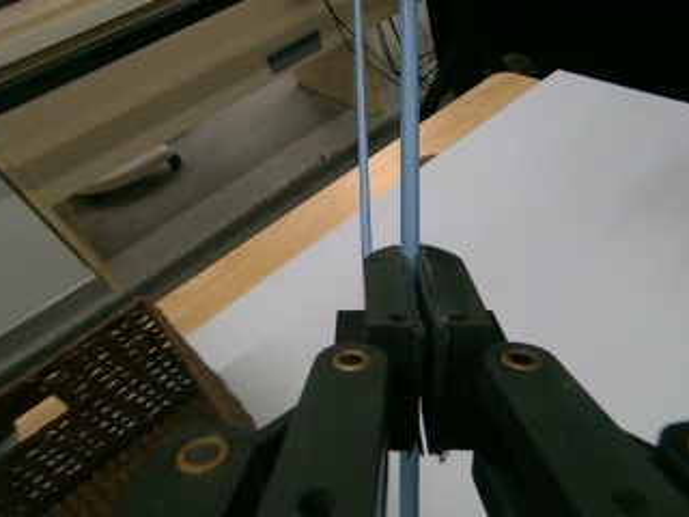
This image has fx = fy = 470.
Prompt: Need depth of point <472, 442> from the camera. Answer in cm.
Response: 8.1

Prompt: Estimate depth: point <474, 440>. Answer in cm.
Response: 8.0

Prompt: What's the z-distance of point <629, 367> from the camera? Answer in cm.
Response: 35.2

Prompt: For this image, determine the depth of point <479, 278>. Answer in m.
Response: 0.442

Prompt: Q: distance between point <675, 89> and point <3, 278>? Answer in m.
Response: 1.687

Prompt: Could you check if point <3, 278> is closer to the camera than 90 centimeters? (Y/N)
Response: N

